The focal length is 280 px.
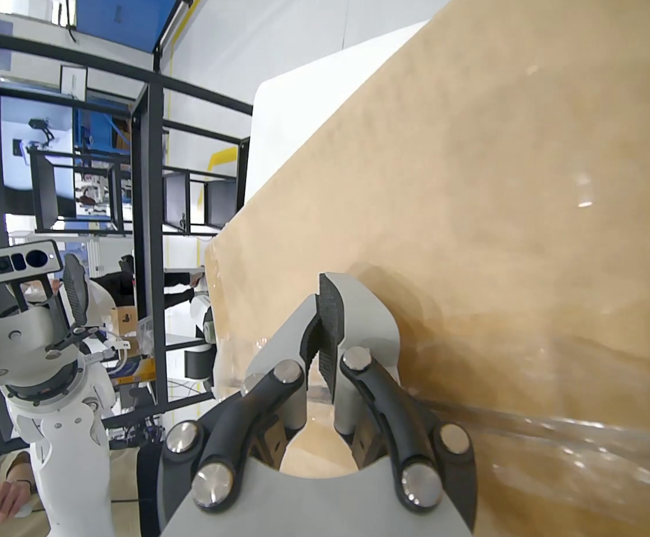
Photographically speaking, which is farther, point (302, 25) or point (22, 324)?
point (302, 25)

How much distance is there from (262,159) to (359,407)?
0.497 metres

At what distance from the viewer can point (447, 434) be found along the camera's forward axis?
0.065 metres

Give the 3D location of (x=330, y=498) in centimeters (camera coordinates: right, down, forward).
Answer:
(0.1, 4.7, 5.4)

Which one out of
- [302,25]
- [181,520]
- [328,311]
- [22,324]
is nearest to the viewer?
[181,520]

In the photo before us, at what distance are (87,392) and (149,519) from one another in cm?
53.2

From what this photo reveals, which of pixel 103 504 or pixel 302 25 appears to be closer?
pixel 103 504

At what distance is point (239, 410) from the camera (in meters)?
0.070

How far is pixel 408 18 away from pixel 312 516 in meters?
1.301

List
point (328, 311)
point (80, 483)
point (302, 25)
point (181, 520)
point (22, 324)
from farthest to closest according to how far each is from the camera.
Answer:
point (302, 25) > point (80, 483) > point (22, 324) > point (328, 311) > point (181, 520)

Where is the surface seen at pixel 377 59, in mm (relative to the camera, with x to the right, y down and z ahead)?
(54, -216, 294)

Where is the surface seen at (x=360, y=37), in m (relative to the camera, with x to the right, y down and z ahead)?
(0.136, -0.909, 1.115)

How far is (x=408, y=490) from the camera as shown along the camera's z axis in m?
0.052

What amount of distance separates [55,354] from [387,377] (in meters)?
0.303

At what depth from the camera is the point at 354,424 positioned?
0.282 feet

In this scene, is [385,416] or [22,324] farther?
[22,324]

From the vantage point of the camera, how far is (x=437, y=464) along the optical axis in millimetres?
61

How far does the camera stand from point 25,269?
26.7cm

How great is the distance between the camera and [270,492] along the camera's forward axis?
54 mm

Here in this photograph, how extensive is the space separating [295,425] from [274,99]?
502 millimetres

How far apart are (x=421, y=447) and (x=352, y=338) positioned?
3.7 cm

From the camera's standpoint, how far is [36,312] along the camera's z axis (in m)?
0.228

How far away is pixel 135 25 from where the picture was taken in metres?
2.686
